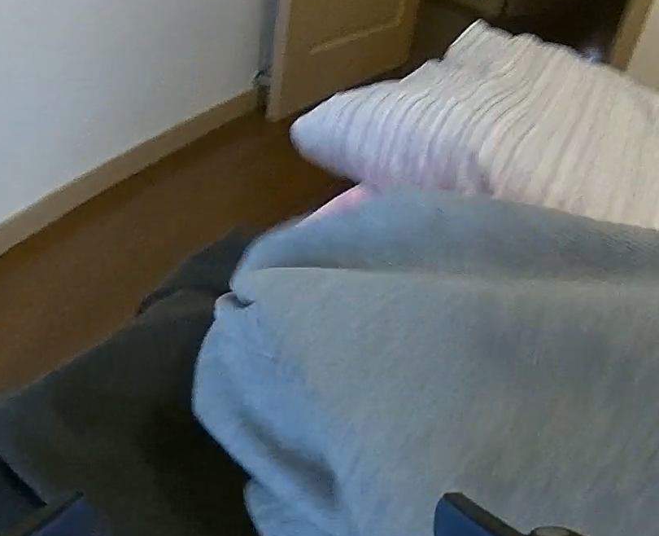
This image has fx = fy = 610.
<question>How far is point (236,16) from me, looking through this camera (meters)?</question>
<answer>Roughly 1.55 m.</answer>
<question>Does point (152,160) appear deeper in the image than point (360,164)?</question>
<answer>Yes.</answer>
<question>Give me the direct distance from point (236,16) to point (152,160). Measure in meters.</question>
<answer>Roughly 0.46 m.</answer>
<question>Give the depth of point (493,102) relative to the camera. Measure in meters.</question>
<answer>Roughly 0.74 m.</answer>
